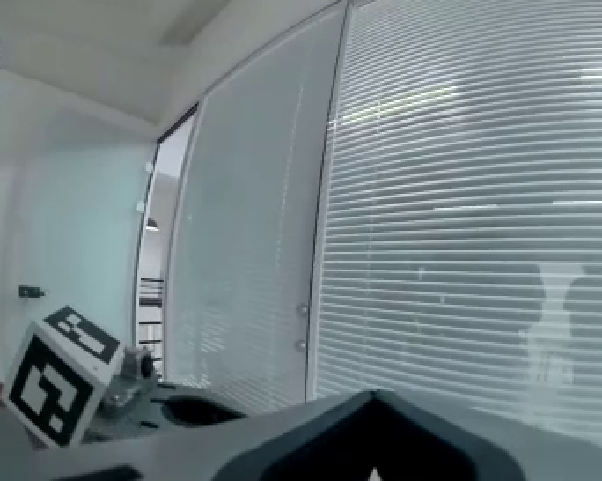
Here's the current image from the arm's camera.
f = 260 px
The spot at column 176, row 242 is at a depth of 152.3 centimetres.
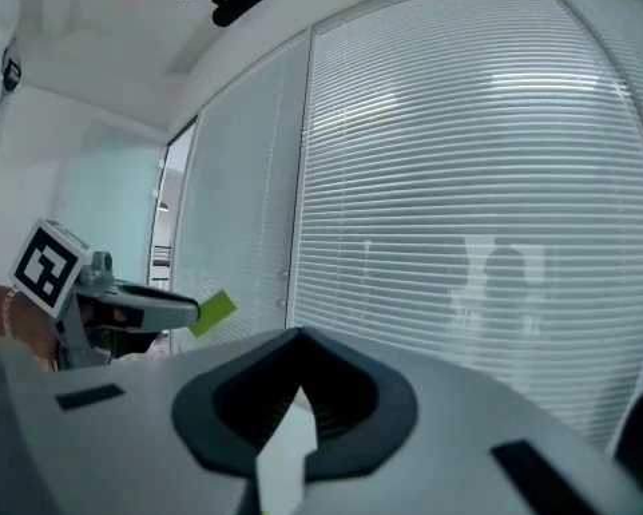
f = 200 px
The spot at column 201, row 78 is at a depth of 133.9 centimetres.
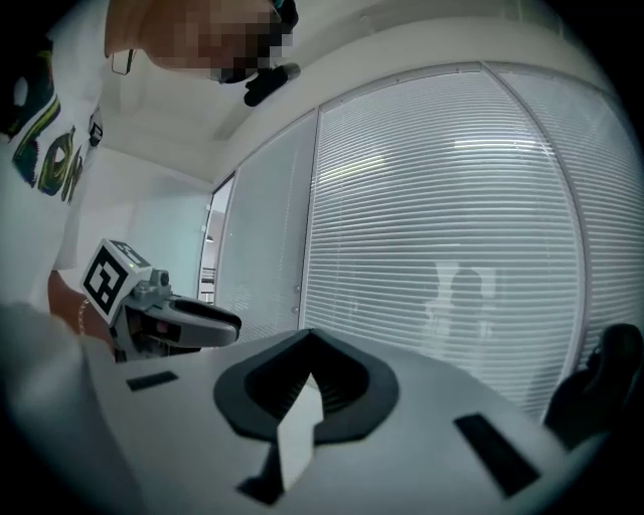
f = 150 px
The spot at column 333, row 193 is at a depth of 66.0 centimetres.
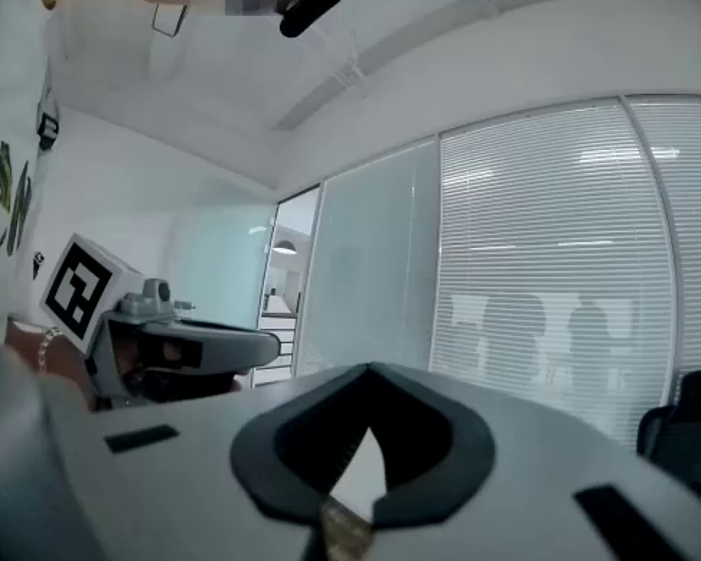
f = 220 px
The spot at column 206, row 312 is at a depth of 217.6 centimetres.
